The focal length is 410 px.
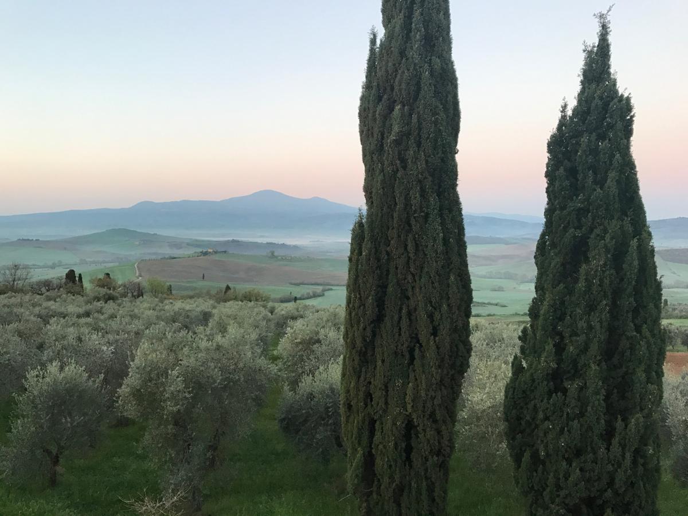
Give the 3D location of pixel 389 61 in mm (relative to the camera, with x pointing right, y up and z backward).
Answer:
(1189, 5202, -10742)

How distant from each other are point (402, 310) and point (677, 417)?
36.7 ft

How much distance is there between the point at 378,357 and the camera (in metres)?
10.2

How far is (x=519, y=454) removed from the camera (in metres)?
8.94

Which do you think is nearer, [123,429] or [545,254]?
[545,254]

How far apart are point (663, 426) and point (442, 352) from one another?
11.7m

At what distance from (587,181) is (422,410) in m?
6.22

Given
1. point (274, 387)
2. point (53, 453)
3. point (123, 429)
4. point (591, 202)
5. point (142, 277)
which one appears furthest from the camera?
point (142, 277)

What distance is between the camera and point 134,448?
50.4 ft

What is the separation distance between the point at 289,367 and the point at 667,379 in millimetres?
16891

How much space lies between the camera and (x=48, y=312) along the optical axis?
30047 mm

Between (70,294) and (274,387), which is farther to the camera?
(70,294)

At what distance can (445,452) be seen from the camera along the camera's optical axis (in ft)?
32.2

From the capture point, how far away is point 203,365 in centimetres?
1227

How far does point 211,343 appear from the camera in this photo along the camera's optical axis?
14.6 m

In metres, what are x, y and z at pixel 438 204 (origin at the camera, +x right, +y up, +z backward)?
(2.33, 1.32, -10.03)

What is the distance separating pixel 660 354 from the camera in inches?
328

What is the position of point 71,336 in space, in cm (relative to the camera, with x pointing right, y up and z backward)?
(-1298, -376, -1941)

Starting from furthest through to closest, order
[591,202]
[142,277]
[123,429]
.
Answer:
[142,277], [123,429], [591,202]

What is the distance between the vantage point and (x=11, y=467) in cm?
1193

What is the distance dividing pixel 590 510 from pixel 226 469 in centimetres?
1018

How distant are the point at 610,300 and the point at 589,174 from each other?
2.59m

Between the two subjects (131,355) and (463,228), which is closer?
(463,228)
